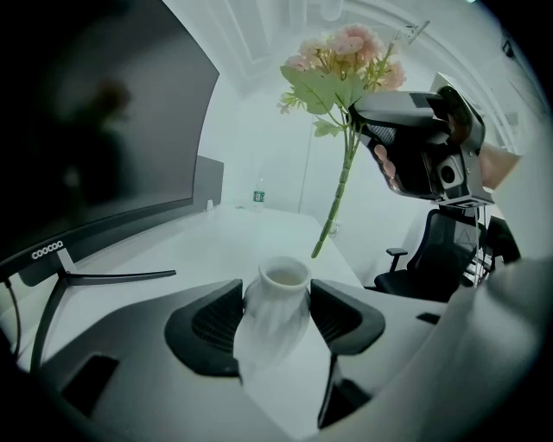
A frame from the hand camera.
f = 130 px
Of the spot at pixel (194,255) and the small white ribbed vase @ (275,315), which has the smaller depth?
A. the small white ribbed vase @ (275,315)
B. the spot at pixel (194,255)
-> A
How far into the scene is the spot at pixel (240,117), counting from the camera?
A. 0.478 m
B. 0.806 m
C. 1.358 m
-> B
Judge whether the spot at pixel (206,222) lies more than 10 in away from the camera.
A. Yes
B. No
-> A
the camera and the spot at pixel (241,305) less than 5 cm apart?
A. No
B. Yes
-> A
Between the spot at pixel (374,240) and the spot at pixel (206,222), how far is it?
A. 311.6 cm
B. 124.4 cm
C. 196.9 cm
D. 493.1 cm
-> B
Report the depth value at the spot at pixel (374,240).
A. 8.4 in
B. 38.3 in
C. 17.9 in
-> B
